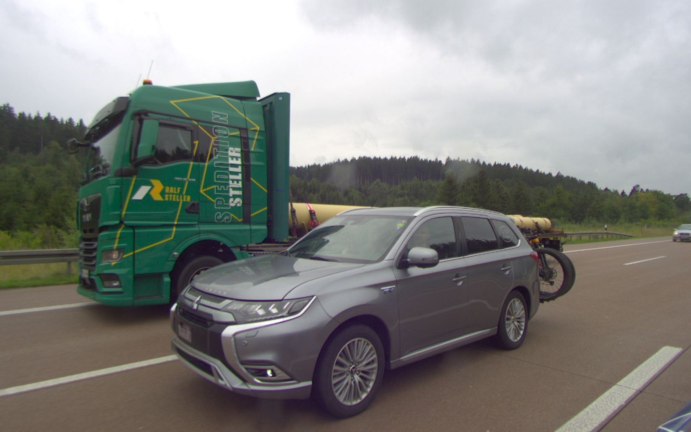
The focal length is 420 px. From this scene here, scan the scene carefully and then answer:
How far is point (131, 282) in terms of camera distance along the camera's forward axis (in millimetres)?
6922

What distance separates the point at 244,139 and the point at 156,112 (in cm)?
148

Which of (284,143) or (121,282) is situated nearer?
(121,282)

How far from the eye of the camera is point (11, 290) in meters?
8.62

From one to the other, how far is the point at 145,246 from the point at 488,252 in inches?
195

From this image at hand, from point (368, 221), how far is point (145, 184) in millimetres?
3580

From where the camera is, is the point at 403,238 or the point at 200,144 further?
the point at 200,144

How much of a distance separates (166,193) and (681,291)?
34.6 ft

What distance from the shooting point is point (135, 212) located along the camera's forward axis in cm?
671

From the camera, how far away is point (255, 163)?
7.28 meters

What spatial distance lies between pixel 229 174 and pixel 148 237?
5.20 ft

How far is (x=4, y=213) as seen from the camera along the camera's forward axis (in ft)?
174

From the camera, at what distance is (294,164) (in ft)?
26.5

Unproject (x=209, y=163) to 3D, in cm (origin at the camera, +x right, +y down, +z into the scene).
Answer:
(-221, -82, 674)

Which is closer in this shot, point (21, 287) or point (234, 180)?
point (234, 180)

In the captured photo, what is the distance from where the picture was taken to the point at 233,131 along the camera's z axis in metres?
7.09

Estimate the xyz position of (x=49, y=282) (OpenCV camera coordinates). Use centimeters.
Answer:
(-673, 144, 938)

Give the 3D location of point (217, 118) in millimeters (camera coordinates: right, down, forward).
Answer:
(-2119, -1555, 6905)

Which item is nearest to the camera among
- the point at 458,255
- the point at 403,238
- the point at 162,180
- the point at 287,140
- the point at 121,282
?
the point at 458,255

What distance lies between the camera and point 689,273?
12.5m

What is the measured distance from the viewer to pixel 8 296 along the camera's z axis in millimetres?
7914

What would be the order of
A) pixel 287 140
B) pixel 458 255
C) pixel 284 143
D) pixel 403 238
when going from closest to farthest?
pixel 458 255
pixel 403 238
pixel 287 140
pixel 284 143

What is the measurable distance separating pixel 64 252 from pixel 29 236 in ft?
56.8
